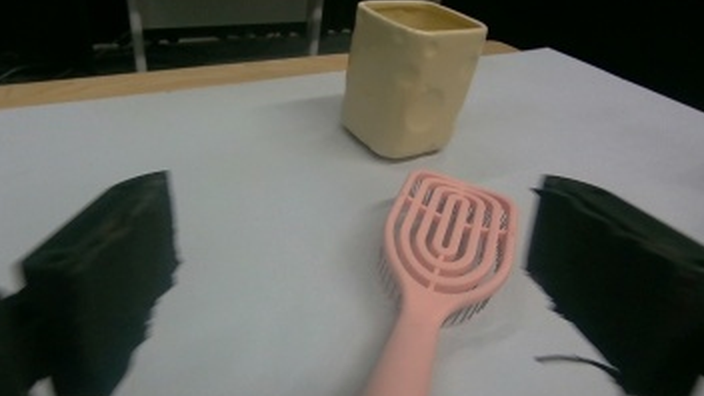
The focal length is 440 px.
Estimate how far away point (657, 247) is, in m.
0.066
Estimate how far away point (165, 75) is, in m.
0.498
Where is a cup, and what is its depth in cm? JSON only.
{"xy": [417, 45], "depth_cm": 30.3}
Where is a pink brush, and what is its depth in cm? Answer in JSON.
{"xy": [449, 251], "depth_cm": 24.2}
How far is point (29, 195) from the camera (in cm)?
28.6
